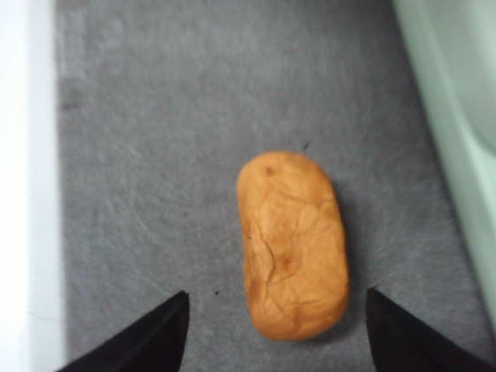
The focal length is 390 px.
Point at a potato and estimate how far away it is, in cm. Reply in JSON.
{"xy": [293, 248], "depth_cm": 17.4}
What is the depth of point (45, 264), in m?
0.214
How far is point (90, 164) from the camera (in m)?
0.231
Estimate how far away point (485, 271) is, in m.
0.179
